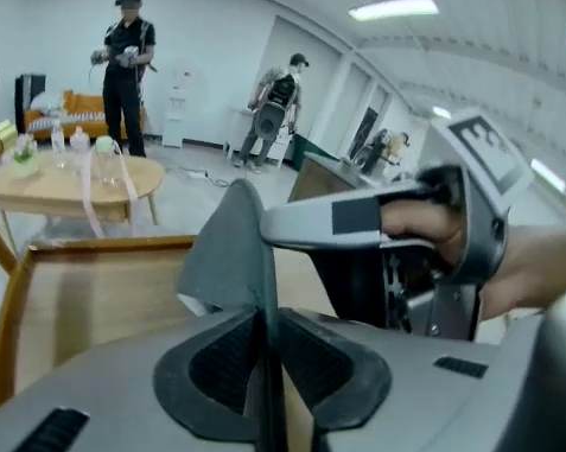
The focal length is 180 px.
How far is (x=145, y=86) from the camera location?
1.721 metres

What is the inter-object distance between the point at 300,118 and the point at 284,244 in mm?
3797

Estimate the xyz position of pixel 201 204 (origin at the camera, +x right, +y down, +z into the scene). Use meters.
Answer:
(-0.690, -0.182, 1.414)

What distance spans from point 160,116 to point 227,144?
3.781ft

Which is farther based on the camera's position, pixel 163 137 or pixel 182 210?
pixel 163 137

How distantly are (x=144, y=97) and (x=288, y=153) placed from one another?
8.755ft

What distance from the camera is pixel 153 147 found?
1989 mm

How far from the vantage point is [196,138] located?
2.551 metres

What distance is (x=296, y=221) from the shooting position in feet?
0.344

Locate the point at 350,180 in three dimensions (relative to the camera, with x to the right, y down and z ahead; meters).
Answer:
(0.215, -0.141, 0.546)

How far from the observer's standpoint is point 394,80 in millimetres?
3086

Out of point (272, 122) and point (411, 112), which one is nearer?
point (272, 122)

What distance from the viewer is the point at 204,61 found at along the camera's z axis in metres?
1.886

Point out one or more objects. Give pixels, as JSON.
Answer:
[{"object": "round table", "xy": [71, 177]}]

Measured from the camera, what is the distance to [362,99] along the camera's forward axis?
11.343 ft

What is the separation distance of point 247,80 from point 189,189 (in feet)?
7.061

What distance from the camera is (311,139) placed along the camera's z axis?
3521 millimetres

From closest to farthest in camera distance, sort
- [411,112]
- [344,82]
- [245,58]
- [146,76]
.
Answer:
1. [146,76]
2. [245,58]
3. [344,82]
4. [411,112]
